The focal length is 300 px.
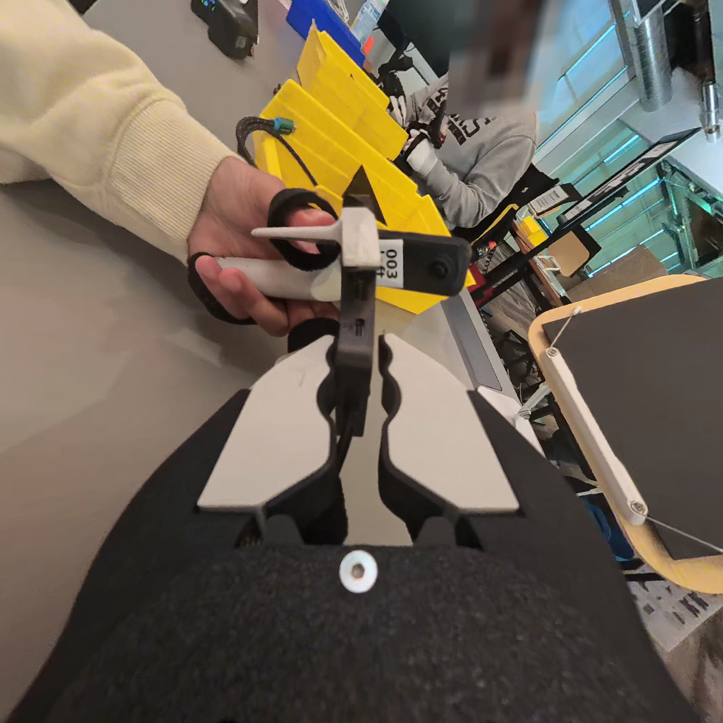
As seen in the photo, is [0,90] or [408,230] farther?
[408,230]

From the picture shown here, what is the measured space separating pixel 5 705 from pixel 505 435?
20.3 cm

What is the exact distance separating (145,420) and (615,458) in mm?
440

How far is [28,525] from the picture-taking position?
0.448 ft

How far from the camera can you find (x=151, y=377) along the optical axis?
0.655ft

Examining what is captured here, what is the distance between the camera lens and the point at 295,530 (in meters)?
0.06

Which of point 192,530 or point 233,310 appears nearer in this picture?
point 192,530

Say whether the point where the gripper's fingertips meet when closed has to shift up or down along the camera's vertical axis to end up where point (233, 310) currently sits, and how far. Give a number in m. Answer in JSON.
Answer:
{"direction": "up", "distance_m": 0.024}

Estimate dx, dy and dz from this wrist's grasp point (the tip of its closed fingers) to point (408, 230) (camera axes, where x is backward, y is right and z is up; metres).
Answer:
(-0.415, 0.087, 0.232)

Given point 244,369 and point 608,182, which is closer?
point 244,369

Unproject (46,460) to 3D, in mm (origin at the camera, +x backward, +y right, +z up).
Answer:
(-150, -156, -49)

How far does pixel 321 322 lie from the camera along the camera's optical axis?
0.665ft

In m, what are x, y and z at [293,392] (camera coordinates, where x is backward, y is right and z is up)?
(-0.093, -0.021, -0.009)

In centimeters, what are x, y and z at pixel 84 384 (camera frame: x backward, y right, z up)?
(-17.5, -16.0, -1.3)

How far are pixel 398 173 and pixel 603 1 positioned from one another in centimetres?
619.8

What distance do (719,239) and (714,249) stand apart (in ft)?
0.59

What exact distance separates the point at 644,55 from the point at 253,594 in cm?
660.0

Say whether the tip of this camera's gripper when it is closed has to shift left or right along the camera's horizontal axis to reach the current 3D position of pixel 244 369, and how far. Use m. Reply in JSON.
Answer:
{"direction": "left", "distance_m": 0.095}

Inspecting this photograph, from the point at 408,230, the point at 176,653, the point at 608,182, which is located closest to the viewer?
the point at 176,653

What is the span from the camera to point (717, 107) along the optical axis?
352.9cm

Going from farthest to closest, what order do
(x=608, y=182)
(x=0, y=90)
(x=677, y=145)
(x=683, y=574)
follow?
1. (x=608, y=182)
2. (x=677, y=145)
3. (x=683, y=574)
4. (x=0, y=90)

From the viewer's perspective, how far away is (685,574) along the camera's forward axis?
28.9 centimetres

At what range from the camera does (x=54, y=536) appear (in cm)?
14.0

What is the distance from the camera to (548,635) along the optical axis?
1.69 inches

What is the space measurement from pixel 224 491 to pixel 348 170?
1.665 feet

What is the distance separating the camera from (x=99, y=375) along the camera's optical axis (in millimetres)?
182

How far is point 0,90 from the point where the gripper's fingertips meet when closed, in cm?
23.0
